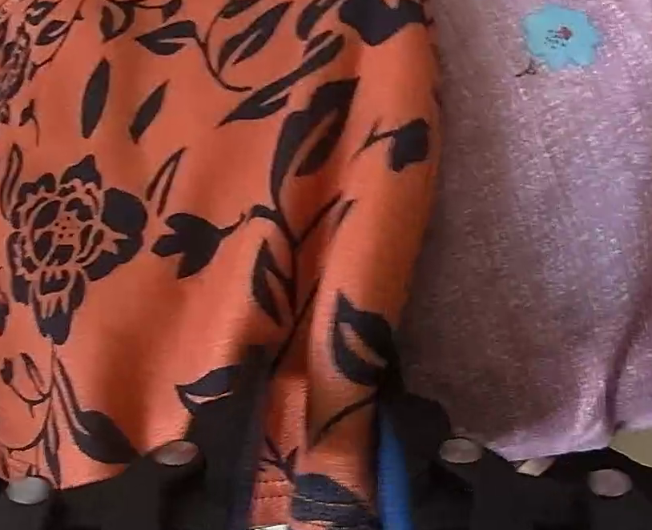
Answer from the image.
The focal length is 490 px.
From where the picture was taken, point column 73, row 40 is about 0.187m away.
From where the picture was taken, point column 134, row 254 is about 0.149m away.
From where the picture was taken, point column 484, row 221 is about 0.116m away.
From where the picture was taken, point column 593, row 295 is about 0.103m away.
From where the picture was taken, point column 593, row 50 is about 0.107m away.
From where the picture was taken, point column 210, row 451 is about 0.087m away.
